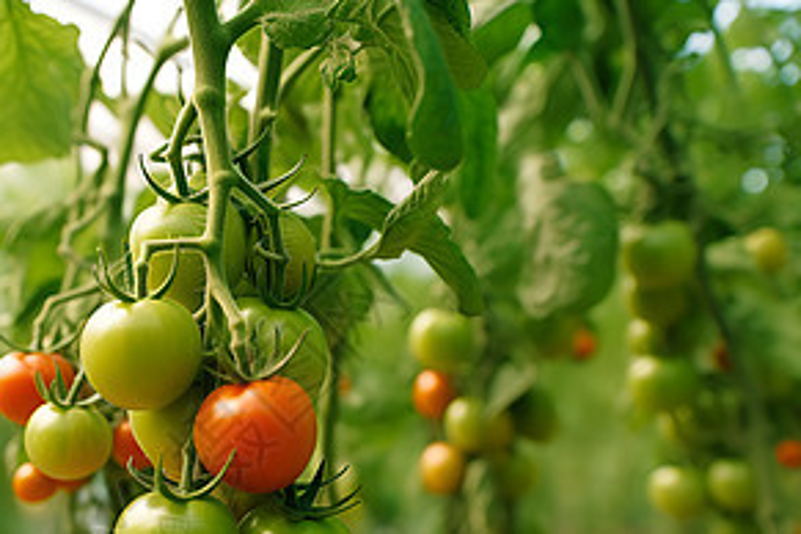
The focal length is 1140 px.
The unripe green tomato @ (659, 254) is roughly 5.8 cm across.
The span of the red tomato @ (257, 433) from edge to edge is 5.3 cm.
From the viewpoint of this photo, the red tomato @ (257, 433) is 48.7 cm away.
